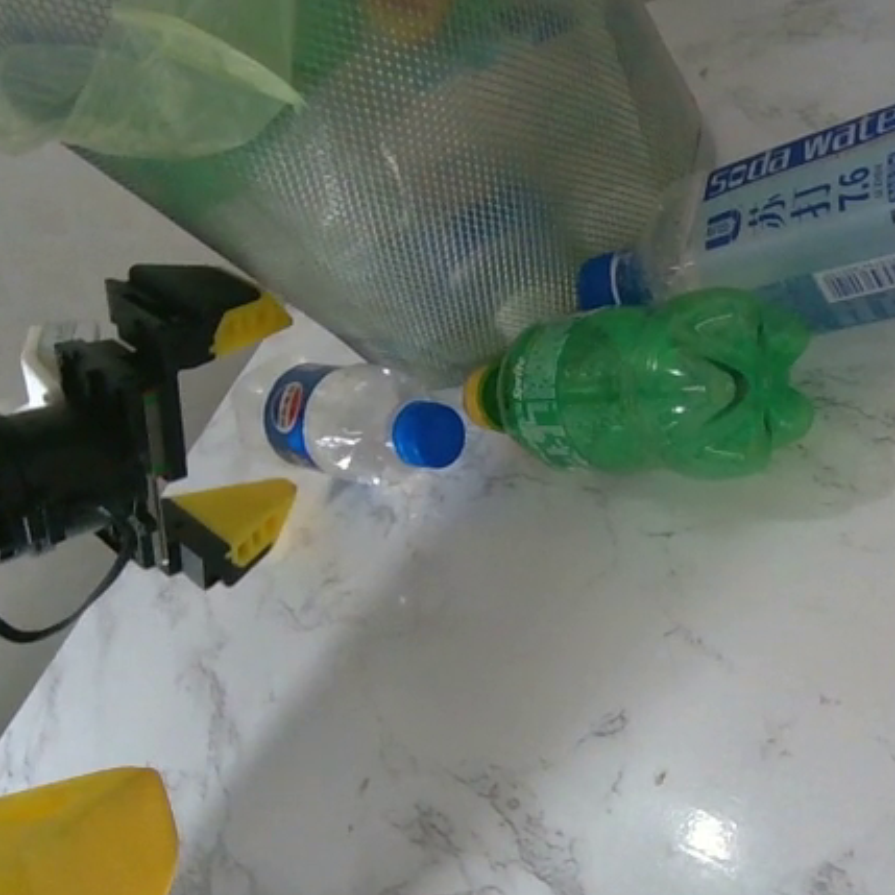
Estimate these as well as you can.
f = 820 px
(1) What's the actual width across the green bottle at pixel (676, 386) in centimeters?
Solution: The estimated width of the green bottle at pixel (676, 386) is 5.4 cm.
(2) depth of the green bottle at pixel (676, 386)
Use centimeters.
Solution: The camera sees the green bottle at pixel (676, 386) at a depth of 25.3 cm.
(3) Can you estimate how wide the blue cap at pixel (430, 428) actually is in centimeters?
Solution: From the image, the width of the blue cap at pixel (430, 428) is estimated at 3.3 cm.
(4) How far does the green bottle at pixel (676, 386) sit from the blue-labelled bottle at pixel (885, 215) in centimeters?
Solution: The real-world distance between the blue-labelled bottle at pixel (885, 215) and the green bottle at pixel (676, 386) is approximately 7.9 cm.
